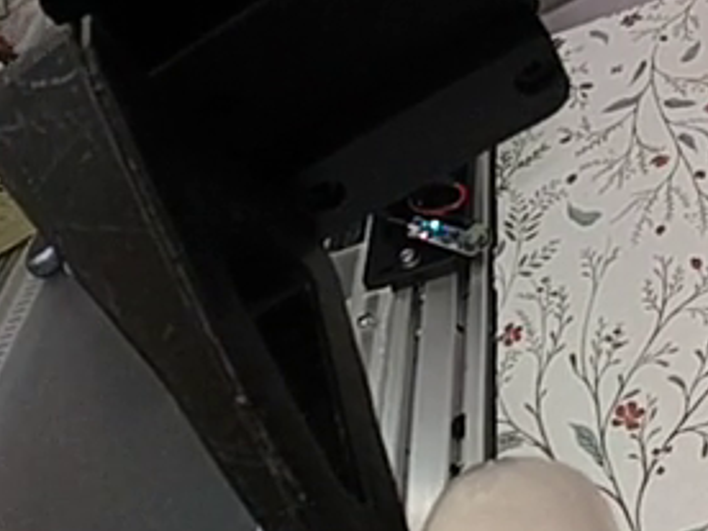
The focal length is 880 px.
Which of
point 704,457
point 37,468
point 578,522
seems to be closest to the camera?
point 578,522

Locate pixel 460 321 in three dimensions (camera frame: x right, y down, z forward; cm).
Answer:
(5.9, 3.1, 48.4)

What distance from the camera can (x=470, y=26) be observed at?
0.131m

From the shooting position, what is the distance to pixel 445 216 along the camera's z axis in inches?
21.09

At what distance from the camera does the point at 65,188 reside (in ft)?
0.309

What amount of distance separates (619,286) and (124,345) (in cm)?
38.4

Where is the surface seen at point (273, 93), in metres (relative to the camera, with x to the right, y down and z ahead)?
(-0.012, -0.026, 0.130)

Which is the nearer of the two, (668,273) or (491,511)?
(491,511)

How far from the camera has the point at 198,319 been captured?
0.289 ft

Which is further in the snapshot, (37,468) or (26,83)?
(37,468)

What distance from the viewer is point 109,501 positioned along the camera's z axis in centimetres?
53.1

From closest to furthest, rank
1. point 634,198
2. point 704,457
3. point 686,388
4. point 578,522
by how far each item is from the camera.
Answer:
point 578,522
point 704,457
point 686,388
point 634,198

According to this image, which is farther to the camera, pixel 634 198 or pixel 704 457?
pixel 634 198

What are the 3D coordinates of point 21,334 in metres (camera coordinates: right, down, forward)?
(-0.306, 0.061, 0.765)

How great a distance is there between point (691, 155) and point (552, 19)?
282 millimetres

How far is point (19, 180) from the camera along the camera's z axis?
0.096 m

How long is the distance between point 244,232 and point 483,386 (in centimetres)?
34.0

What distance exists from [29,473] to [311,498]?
1.912 feet

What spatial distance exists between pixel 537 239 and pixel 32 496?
0.387m

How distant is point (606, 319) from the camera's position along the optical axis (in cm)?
43.0

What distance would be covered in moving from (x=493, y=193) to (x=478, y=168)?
0.026m

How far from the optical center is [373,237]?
0.566m

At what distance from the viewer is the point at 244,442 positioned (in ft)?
0.281
